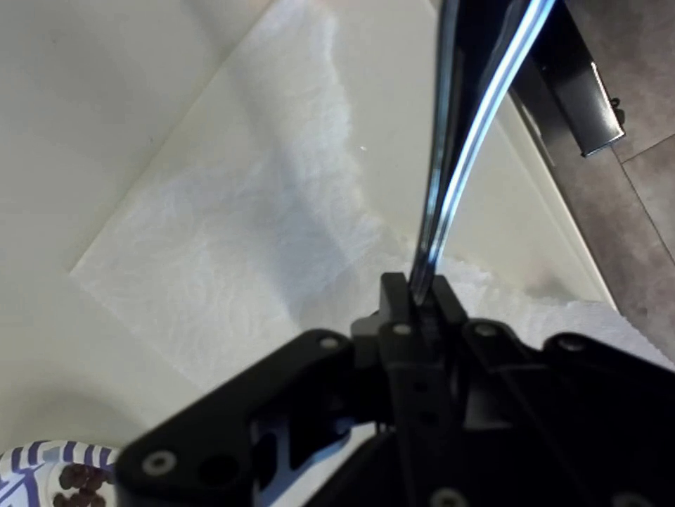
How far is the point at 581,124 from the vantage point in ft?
3.094

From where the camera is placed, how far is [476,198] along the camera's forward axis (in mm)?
224

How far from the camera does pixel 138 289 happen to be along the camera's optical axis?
0.259 metres

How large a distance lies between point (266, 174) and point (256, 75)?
4.2cm

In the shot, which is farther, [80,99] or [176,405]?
[176,405]

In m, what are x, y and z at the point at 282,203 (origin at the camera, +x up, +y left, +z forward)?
(0.023, 0.025, 0.235)

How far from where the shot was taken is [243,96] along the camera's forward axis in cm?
22.2

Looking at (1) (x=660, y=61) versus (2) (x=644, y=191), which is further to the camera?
(2) (x=644, y=191)

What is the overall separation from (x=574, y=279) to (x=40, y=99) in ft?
0.837

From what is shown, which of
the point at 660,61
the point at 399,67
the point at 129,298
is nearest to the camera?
the point at 399,67

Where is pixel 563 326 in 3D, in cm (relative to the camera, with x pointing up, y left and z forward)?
(-3.3, -10.2, 23.7)

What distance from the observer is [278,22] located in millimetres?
211

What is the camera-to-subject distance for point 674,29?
3.098 feet

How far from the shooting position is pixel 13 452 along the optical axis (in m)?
0.284

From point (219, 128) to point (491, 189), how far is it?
4.78 inches

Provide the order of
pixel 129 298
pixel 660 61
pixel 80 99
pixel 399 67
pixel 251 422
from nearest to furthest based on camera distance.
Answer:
1. pixel 251 422
2. pixel 399 67
3. pixel 80 99
4. pixel 129 298
5. pixel 660 61

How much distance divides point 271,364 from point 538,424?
54 mm

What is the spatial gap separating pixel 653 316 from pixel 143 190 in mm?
1174

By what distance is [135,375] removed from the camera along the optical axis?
27.6 cm

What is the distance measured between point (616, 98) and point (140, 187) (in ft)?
3.256

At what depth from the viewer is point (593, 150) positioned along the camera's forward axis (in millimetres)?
956

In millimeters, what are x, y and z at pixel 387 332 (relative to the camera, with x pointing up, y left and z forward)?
(-19, -12, 129)
